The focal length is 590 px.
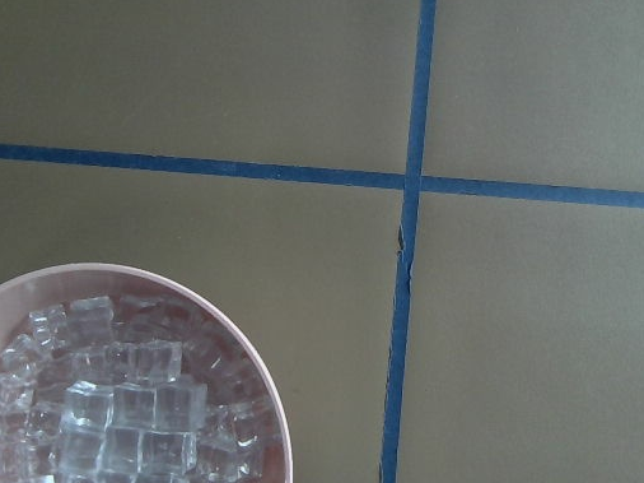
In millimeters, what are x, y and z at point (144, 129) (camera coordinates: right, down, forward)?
(-119, -75, 399)

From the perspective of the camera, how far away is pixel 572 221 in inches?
14.55

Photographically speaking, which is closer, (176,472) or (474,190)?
(176,472)

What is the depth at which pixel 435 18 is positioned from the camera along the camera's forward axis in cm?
38.7

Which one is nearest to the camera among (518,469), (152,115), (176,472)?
(176,472)

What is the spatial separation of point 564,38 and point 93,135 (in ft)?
1.04

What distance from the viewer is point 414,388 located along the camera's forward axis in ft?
1.22

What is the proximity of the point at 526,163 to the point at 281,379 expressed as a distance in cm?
20.9

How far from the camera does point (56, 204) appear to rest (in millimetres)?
401

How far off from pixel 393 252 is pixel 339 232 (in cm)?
3.8

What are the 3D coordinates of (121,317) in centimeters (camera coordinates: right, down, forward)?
(-11.6, 4.4, 34.4)

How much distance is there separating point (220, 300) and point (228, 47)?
0.552 feet

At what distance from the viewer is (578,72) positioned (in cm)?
37.6

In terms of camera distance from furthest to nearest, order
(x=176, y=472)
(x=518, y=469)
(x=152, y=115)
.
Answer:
(x=152, y=115), (x=518, y=469), (x=176, y=472)

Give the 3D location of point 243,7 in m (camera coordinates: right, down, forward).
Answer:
(-0.052, -0.157, 0.399)

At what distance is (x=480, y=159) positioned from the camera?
37.8 centimetres

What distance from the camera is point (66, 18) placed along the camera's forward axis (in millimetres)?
410

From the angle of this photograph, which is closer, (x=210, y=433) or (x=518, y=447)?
(x=210, y=433)

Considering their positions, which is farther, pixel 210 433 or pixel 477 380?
pixel 477 380

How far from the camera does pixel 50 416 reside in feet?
1.12

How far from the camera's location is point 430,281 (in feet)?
1.23

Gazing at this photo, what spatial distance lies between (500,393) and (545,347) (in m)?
0.04

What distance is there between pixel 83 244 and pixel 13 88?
0.12 meters
